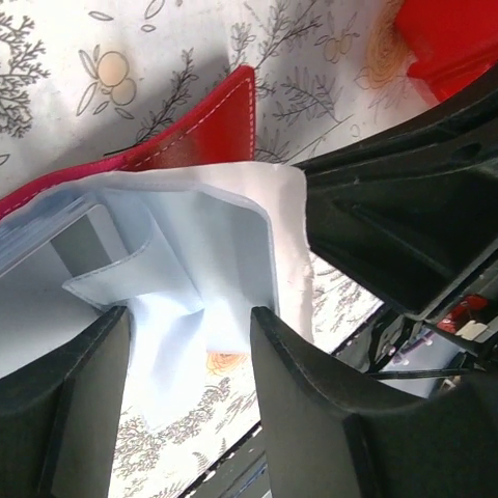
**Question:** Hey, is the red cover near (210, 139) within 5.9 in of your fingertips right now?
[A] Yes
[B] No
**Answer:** [A] Yes

